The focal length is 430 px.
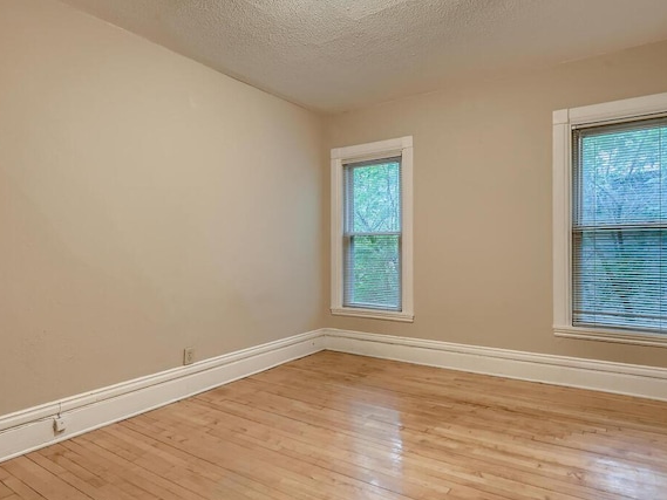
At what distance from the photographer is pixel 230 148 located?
367 cm

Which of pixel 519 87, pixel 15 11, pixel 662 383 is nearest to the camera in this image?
pixel 15 11

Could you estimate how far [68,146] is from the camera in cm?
260

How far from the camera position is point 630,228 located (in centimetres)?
317

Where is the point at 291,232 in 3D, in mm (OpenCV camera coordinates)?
(-418, -178, 4337)

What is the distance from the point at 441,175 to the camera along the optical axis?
3.99 meters

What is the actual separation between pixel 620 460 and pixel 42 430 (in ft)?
10.2

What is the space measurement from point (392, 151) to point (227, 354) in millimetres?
2442

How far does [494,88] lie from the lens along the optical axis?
3703 millimetres

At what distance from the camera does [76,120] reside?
8.66ft

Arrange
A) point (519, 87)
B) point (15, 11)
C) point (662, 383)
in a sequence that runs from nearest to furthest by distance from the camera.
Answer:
point (15, 11)
point (662, 383)
point (519, 87)

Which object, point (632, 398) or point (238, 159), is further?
point (238, 159)

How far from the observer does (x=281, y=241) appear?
13.8 feet

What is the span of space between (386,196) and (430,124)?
820 millimetres

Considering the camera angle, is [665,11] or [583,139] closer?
[665,11]

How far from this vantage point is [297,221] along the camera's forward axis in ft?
14.5

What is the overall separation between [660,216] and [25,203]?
4.09 meters

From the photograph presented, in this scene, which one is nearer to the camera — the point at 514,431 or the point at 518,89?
the point at 514,431

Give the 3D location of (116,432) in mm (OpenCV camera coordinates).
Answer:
(-1294, 1091, 2647)

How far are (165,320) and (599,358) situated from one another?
128 inches

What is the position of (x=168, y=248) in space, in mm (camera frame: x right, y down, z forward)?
(-1195, -11, 3176)

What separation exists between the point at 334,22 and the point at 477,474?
2709mm

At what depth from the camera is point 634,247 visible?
3.17 metres
